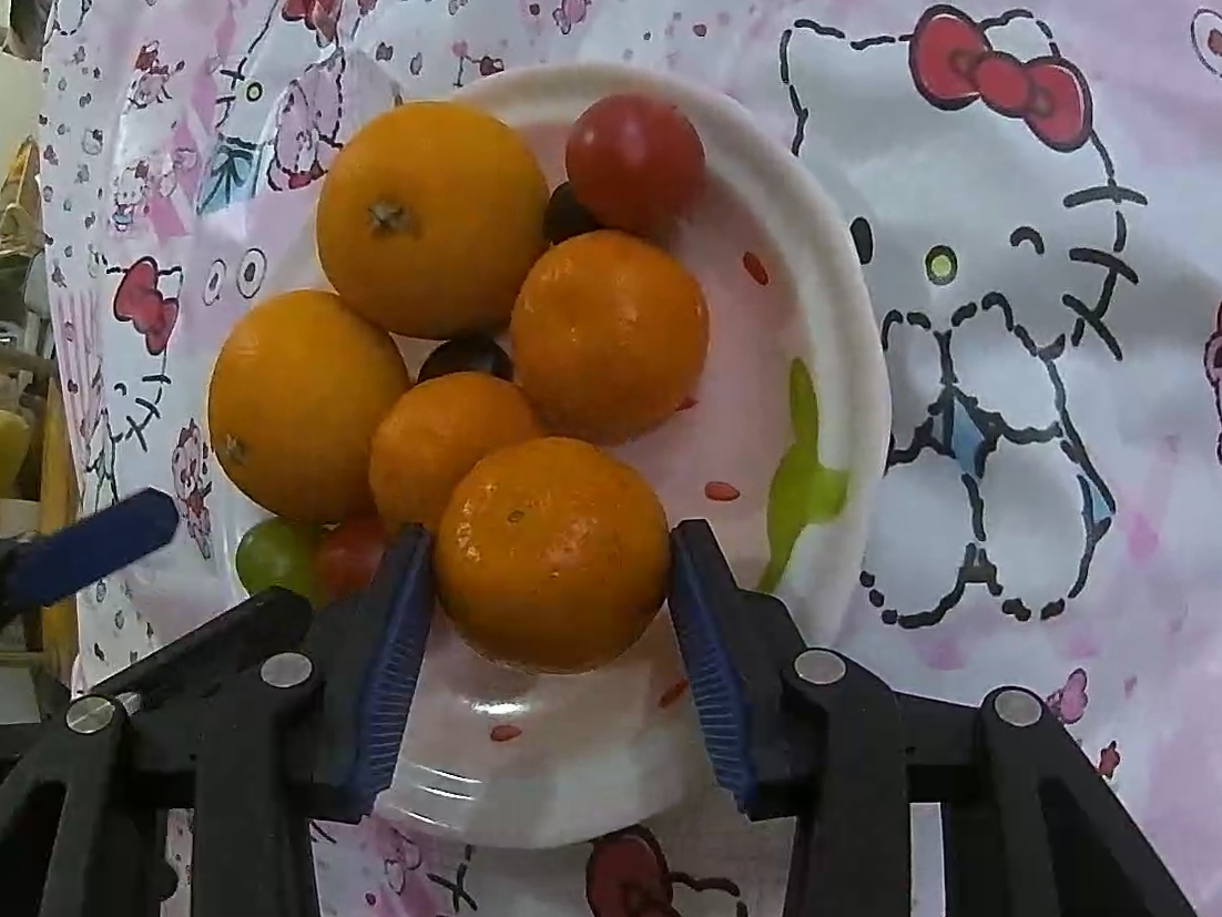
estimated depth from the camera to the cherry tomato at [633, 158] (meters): 0.135
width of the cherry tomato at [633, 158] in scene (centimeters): 3.0
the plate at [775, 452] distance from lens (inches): 5.3
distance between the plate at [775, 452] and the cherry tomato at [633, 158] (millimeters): 67
